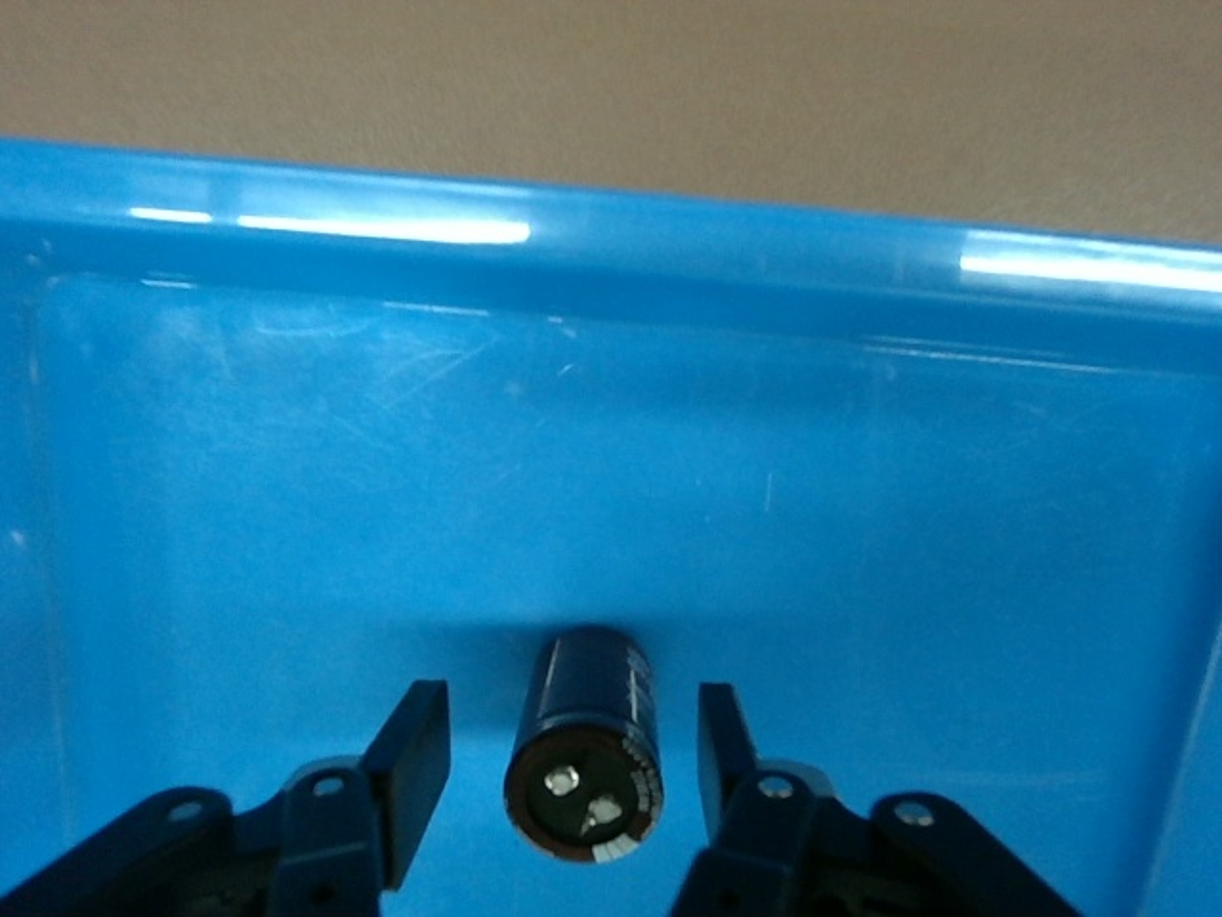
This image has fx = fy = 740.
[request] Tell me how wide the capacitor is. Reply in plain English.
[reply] Probably around 2.6 cm.
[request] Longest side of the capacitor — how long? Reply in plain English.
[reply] I'd guess 5.3 cm.
